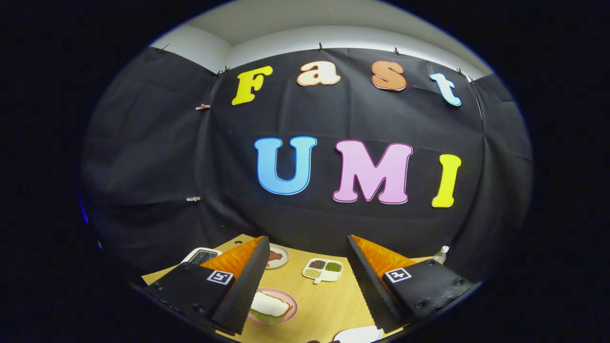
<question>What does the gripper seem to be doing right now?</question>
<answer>It is held open over a table with dishes on it, not gripping anything yet.</answer>
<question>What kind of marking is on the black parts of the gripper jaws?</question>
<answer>Each jaw has a square black-and-white marker on it.</answer>
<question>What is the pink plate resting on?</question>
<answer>the wooden-looking table</answer>
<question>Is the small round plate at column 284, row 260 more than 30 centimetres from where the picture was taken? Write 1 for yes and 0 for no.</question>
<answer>1</answer>
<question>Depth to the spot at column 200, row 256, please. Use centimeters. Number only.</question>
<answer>35.2</answer>
